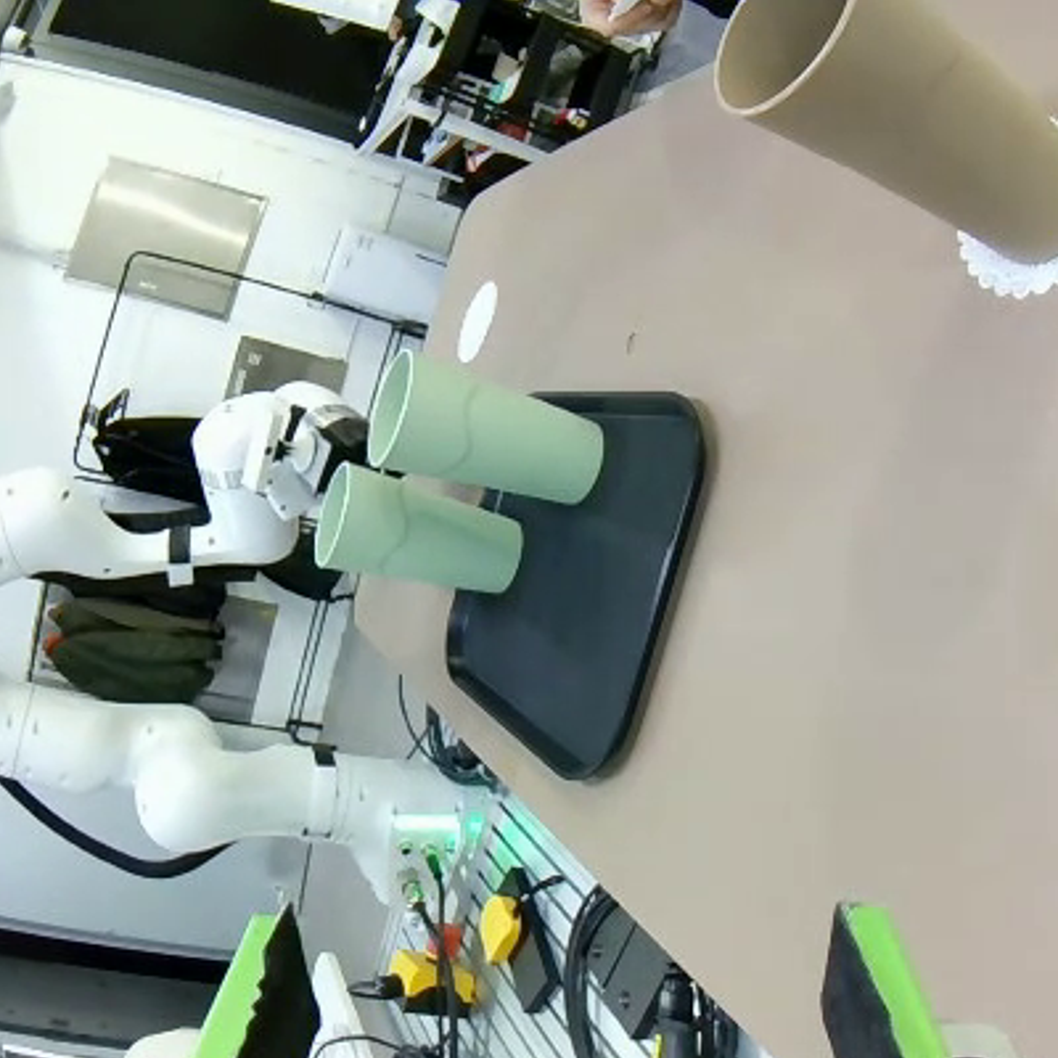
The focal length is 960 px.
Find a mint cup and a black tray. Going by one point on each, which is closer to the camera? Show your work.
Mint cup: pixel (443, 421), depth ≈ 62.7 cm
Black tray: pixel (554, 657), depth ≈ 71.0 cm
Comparison: 62.7 < 71.0
Answer: mint cup
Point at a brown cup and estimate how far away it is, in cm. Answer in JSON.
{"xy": [871, 83], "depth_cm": 27.4}
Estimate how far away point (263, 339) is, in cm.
413.5
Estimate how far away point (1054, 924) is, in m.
0.32
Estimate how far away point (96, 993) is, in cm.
515.2
